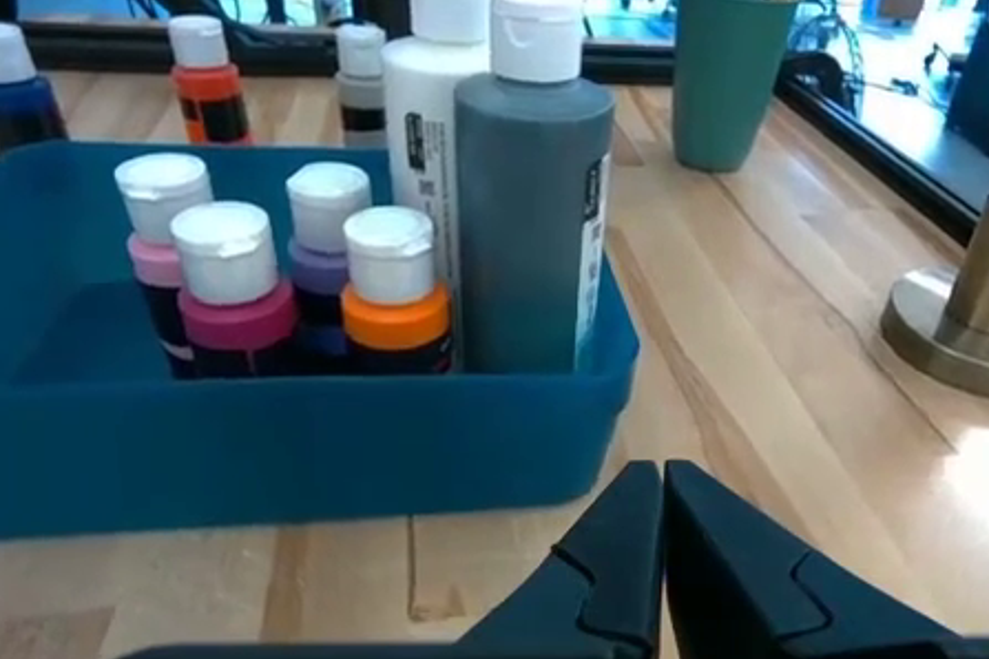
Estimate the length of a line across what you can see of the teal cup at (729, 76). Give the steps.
True size ≈ 6.8 cm
Endpoints: (676, 74), (773, 79)
Size in pixels = √((773 - 676)² + (79 - 74)²) = 97 px
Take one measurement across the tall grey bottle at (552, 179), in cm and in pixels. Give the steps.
True size ≈ 4.6 cm
Endpoints: (459, 179), (607, 179)
Size in pixels = 607 - 459 = 148 px
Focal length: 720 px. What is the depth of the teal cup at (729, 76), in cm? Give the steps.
Depth = focal length · true size / size in pixels = 720 · 6.8 / 97 = 50.5 cm
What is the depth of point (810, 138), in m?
0.636
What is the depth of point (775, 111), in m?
0.687
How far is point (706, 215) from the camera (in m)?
0.487
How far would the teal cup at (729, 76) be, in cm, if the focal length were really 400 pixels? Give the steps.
Depth = focal length · true size / size in pixels = 400 · 6.8 / 97 = 28.0 cm
